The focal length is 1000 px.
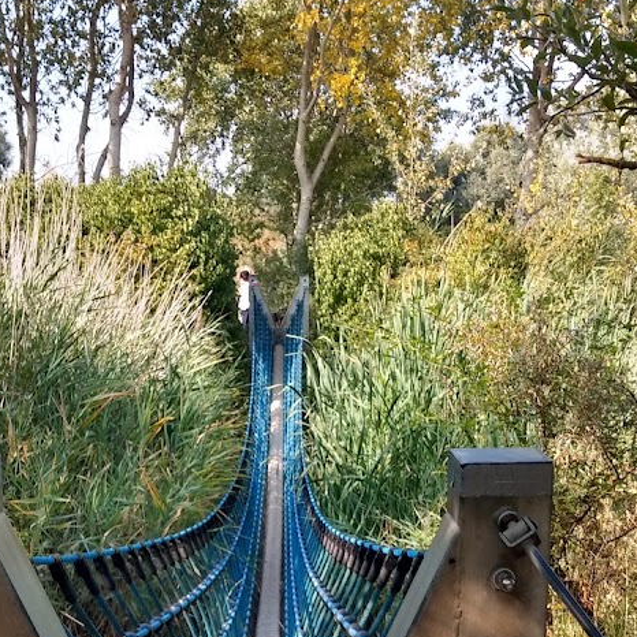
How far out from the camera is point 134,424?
518cm

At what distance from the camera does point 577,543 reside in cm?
374

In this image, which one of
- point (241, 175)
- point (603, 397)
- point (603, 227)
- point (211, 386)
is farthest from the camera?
point (241, 175)

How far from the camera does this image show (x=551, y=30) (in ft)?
6.85

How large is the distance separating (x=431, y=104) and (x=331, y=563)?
47.2 feet

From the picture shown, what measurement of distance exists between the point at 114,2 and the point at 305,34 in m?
3.77

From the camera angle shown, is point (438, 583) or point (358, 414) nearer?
point (438, 583)

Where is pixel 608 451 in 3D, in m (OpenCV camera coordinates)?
(1.09, 0.50, 3.73)

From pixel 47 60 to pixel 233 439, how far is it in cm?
1567

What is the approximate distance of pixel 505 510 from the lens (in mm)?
1005

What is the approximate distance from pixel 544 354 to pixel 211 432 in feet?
8.31

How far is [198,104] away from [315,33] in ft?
24.3

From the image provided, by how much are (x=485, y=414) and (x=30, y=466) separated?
6.57 feet

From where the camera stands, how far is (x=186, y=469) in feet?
16.3

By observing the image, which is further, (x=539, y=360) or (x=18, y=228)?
(x=18, y=228)

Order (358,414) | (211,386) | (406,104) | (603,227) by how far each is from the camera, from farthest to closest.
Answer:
(406,104)
(603,227)
(211,386)
(358,414)

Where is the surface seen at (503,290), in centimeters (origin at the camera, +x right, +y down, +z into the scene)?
(125, -18, 682)

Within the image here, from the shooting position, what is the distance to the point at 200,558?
295cm

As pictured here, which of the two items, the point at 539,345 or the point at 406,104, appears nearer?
the point at 539,345

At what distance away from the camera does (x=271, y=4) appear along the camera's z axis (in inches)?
856

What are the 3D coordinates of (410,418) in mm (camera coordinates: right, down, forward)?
(467, 511, 5041)

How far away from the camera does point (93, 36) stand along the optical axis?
19462mm

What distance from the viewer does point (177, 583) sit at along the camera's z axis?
7.72 feet
